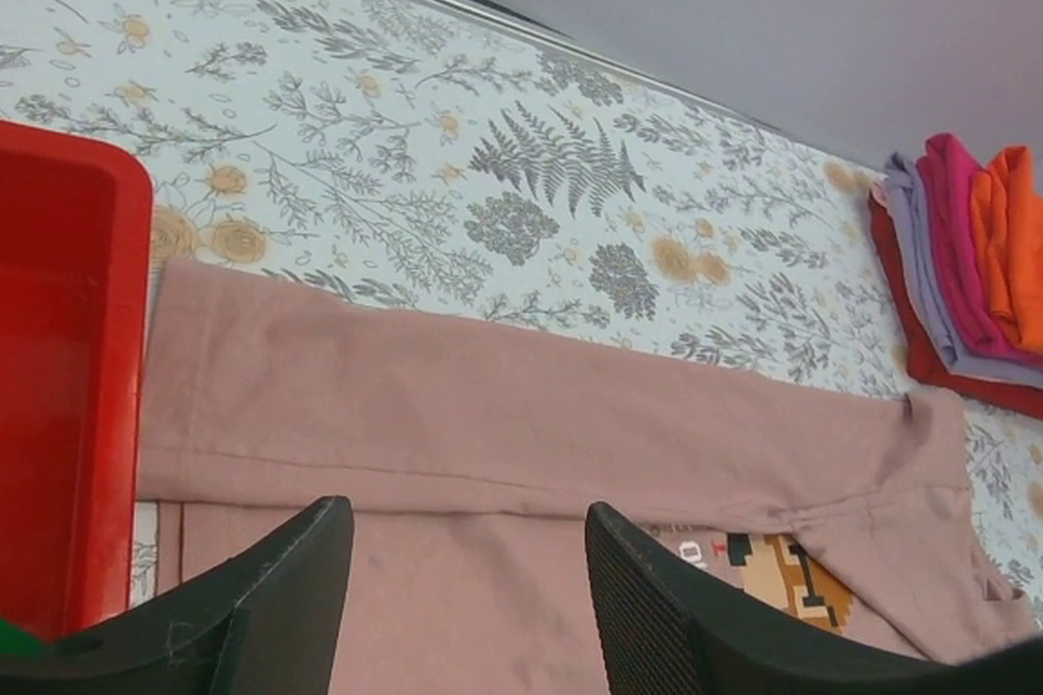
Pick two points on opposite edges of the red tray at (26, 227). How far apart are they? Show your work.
Actual size ≈ 19.0 cm
Opposite edges: (28, 127), (28, 628)
Size in the image = 628 - 127 = 501 px
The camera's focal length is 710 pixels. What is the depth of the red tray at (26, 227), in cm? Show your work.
Distance from the camera = focal length * actual size / size in the image = 710 * 19.0 / 501 = 26.9 cm
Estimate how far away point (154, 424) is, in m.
0.318
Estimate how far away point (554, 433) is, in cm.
41.8
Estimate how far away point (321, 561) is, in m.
0.123
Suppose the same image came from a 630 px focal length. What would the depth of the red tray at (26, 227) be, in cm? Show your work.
Distance from the camera = focal length * actual size / size in the image = 630 * 19.0 / 501 = 23.9 cm
